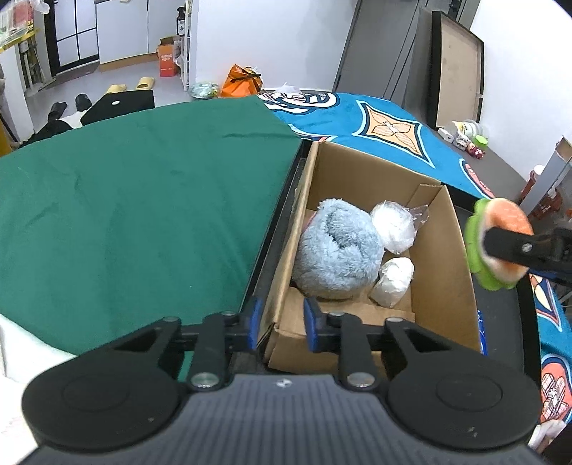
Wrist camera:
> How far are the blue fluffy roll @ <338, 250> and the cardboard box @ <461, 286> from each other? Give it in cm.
Around 11.1 centimetres, point to point.
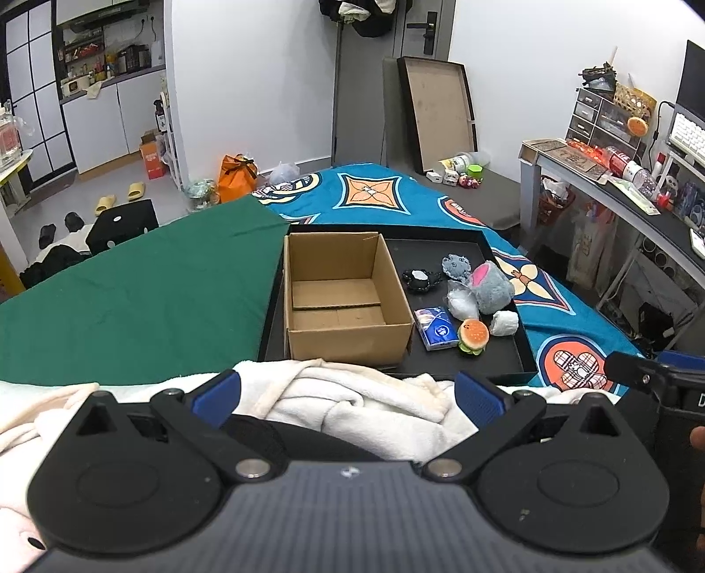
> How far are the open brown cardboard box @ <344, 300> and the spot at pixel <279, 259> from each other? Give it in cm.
Around 17.5 centimetres, point to point.
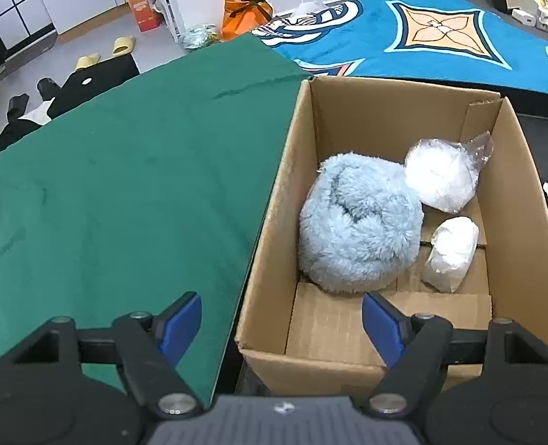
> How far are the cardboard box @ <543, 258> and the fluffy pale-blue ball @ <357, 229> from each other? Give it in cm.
Around 10.8 centimetres, point to point.
